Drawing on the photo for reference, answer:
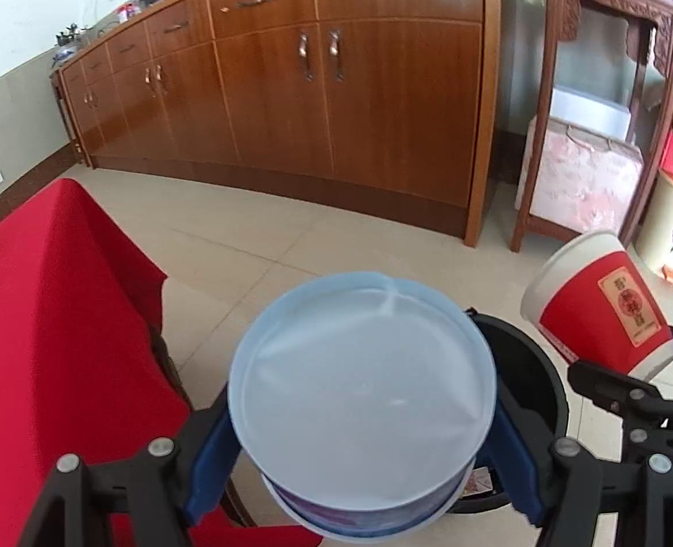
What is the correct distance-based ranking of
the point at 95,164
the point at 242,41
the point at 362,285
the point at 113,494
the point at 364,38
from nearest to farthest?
the point at 113,494, the point at 362,285, the point at 364,38, the point at 242,41, the point at 95,164

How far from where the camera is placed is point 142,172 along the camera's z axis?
1559mm

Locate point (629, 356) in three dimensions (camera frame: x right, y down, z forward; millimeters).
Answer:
(135, 37, 117)

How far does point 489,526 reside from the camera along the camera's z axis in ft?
1.312

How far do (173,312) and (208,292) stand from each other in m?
0.106

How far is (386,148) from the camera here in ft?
2.750

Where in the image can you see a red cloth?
(28, 331)

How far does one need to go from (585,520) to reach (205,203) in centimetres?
132.0

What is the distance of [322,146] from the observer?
3.065ft

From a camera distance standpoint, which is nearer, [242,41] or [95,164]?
[242,41]

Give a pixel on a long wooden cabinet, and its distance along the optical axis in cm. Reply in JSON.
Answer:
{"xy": [350, 95], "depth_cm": 78.7}

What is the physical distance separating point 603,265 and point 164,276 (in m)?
0.699

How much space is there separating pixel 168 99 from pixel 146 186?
1.570 feet

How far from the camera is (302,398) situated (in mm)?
81

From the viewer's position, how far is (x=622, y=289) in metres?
0.130

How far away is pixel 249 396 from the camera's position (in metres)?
0.083

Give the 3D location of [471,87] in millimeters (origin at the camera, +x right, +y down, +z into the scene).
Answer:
(277, -396, 628)

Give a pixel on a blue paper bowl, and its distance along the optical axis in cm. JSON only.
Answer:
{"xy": [361, 400], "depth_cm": 8.0}

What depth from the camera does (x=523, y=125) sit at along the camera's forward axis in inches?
38.31

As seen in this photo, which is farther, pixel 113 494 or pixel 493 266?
pixel 493 266
